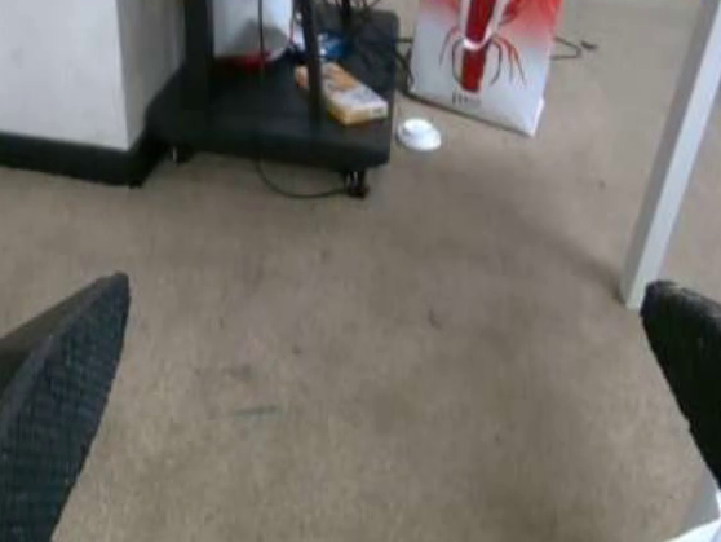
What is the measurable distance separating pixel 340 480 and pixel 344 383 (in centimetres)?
12.1

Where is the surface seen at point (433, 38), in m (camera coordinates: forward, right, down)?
(1.349, 0.154, -0.372)

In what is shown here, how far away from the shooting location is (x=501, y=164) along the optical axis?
1235 millimetres

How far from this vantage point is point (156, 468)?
63.7 cm

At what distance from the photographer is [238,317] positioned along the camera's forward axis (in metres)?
0.822

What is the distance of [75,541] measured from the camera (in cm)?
56.4

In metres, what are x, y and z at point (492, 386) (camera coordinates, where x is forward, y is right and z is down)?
(0.783, 0.162, 0.107)

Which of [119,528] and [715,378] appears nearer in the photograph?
[715,378]

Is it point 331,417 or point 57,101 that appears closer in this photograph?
point 331,417

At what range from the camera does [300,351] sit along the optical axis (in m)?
0.790

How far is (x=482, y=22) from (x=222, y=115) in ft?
1.845

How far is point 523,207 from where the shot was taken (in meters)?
1.123

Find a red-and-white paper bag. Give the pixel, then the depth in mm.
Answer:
(490, 20), 1286 mm

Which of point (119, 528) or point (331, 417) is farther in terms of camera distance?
point (331, 417)

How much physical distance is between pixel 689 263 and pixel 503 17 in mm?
505

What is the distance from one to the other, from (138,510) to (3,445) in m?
0.579

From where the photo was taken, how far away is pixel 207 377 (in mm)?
738

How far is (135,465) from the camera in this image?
636mm
